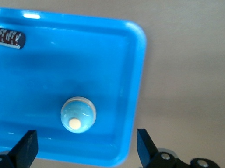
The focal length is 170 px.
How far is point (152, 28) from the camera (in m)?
0.287
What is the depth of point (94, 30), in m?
0.282
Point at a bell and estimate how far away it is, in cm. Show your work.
Location: (78, 114)
Endpoints: (78, 96), (78, 132)
Size in pixels = 132 - 96 = 36 px
Real size ≈ 6.2 cm
Distance from the camera = focal length × real size / size in pixels = 170 × 6.2 / 36 = 29.3 cm
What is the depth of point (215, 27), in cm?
28.0
